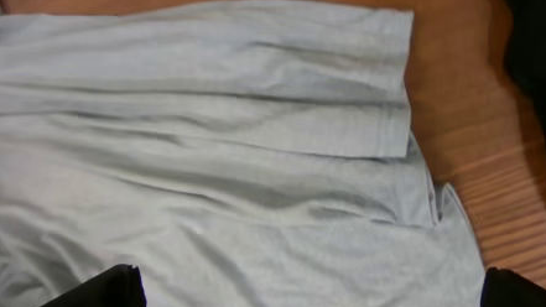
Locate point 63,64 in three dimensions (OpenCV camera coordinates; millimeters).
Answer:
(-181, -78, 365)

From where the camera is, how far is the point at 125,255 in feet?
1.176

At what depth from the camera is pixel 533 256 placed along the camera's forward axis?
0.277 metres

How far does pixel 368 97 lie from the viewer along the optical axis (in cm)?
30.0

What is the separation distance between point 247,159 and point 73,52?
181mm

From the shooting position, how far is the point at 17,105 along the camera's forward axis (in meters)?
0.378

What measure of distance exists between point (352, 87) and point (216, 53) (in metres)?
0.114

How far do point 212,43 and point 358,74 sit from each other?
121mm

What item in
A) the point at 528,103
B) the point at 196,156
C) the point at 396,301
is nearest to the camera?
the point at 528,103

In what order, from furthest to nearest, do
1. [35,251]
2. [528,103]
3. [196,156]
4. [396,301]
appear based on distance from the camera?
[35,251], [196,156], [396,301], [528,103]

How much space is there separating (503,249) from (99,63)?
0.357 meters

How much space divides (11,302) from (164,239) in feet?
0.535

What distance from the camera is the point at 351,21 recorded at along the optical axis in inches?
11.80

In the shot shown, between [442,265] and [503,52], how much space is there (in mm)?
164

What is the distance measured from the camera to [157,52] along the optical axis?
1.120ft

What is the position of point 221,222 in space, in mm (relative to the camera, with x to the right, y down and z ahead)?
(-41, 56, 336)

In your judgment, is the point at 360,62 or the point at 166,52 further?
the point at 166,52

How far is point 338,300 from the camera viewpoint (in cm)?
31.5

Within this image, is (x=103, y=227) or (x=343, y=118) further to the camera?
(x=103, y=227)

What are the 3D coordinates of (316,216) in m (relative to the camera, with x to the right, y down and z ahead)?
(0.035, 0.049, 0.315)

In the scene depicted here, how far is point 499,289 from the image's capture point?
84 millimetres

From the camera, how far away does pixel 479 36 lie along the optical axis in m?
0.277

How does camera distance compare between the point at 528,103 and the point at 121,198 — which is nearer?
the point at 528,103
